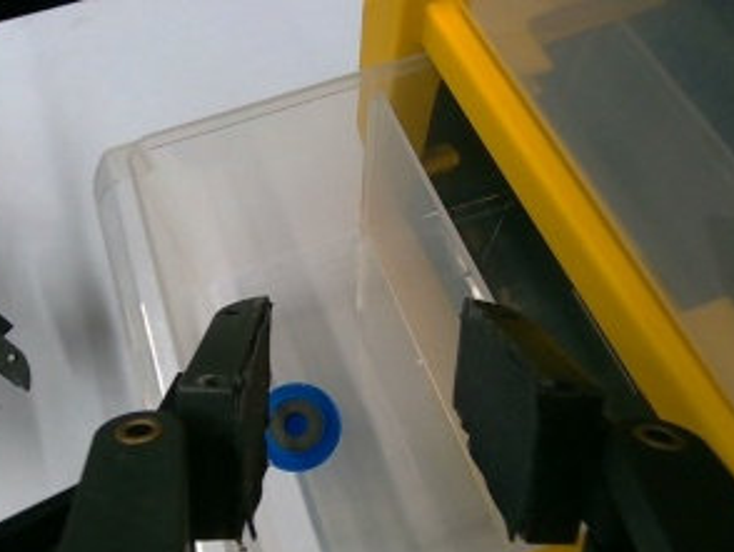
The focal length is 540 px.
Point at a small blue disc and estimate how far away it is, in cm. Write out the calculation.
Location: (300, 425)
Opposite edges: (299, 473), (308, 387)
Size in the image = √((308 - 299)² + (473 - 387)²) = 86 px
True size ≈ 2.8 cm
Distance from the camera = focal length × true size / size in the image = 540 × 2.8 / 86 = 17.6 cm
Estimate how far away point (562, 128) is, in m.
0.12
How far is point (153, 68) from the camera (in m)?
0.29
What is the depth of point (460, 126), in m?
0.18
